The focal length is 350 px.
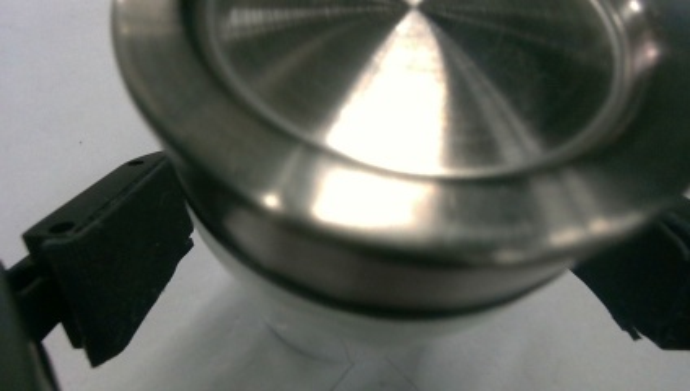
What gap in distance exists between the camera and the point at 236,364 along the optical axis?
11.6 cm

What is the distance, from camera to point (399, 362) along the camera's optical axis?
121 millimetres

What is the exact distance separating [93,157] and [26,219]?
33mm

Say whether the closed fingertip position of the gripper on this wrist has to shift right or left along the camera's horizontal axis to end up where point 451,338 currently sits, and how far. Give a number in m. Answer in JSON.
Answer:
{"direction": "right", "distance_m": 0.033}

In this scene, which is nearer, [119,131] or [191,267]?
[191,267]

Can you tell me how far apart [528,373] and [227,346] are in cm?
10.4

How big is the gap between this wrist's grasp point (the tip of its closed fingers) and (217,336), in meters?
0.07

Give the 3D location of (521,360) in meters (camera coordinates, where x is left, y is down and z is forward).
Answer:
(-0.062, 0.058, 0.124)

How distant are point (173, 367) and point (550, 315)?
13.5 cm

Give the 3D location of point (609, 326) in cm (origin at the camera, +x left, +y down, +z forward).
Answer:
(-9.9, 4.9, 13.2)

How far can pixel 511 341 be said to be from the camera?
4.99 inches

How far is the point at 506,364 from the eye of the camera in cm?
12.3

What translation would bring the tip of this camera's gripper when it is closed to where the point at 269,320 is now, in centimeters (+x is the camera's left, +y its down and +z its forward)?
(3.1, 4.8, 1.5)

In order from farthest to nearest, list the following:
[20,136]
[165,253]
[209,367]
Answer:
[20,136], [209,367], [165,253]

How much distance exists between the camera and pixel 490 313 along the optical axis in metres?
0.13

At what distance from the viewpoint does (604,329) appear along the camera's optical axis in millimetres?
131

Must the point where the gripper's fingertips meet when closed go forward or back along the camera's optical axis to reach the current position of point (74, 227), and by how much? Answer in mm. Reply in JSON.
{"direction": "back", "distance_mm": 51}

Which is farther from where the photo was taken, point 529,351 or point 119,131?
point 119,131

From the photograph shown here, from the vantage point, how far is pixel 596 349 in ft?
0.42

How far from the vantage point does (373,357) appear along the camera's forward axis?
0.397 ft

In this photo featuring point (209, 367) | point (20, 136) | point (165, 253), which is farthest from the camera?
point (20, 136)

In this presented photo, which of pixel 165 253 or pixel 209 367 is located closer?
pixel 165 253

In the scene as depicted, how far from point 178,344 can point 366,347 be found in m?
0.06

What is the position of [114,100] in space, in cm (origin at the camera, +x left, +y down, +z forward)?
(10.8, -4.5, 16.4)

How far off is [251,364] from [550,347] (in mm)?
106

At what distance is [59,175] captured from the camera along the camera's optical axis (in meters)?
0.14
